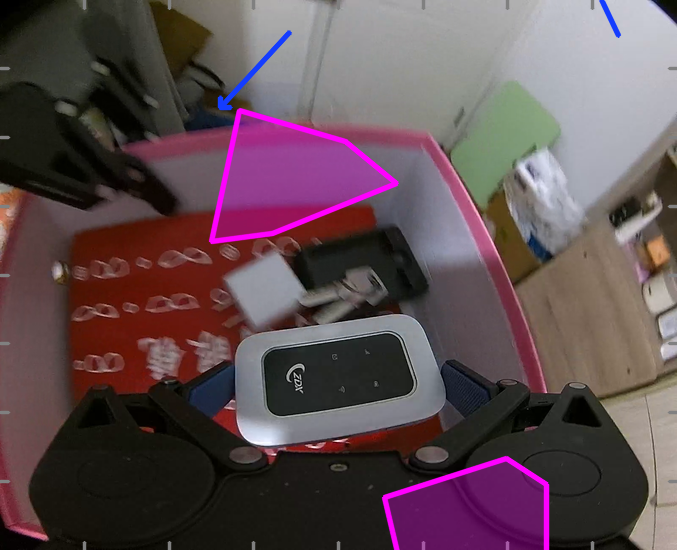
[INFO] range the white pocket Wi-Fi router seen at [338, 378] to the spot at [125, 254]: 17.9 cm
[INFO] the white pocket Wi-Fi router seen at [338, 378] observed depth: 12.8 cm
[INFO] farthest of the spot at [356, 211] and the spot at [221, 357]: the spot at [356, 211]
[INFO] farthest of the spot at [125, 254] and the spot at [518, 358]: the spot at [125, 254]
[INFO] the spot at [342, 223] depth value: 24.9 cm
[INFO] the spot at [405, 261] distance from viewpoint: 23.6 cm
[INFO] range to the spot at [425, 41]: 88.1 cm
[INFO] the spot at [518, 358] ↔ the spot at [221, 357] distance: 18.5 cm
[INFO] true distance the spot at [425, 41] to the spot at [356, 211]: 113.0 cm
